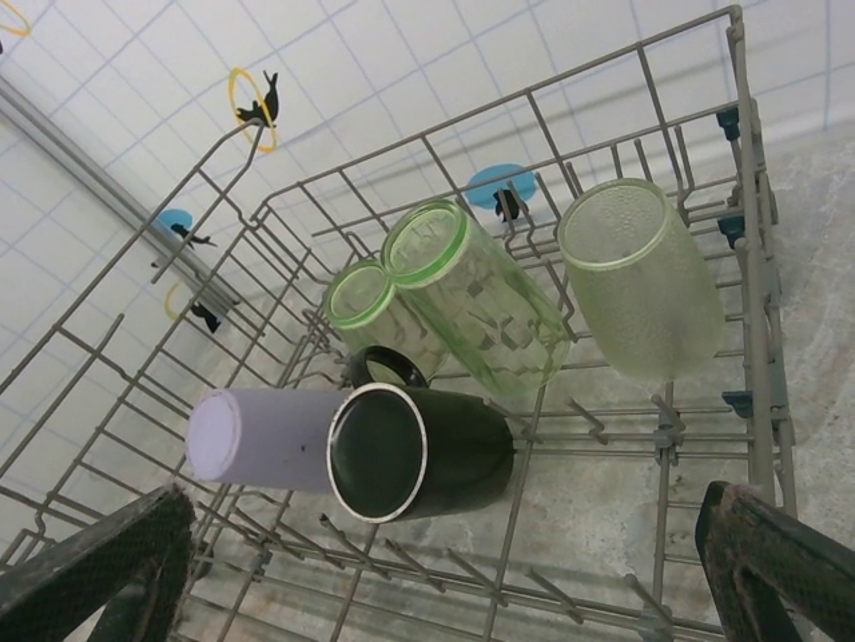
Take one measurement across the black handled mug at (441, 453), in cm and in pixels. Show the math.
Actual size ≈ 12.3 cm
Edges: (333, 422), (510, 474)
Size in pixels = √((510 − 333)² + (474 − 422)²) = 184 px
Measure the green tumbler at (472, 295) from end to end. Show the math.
Actual size ≈ 15.2 cm
Edges: (402, 219), (548, 377)
Size in pixels = √((548 − 402)² + (377 − 219)²) = 215 px
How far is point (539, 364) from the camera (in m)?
0.369
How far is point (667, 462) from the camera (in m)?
0.294
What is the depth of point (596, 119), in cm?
53.1
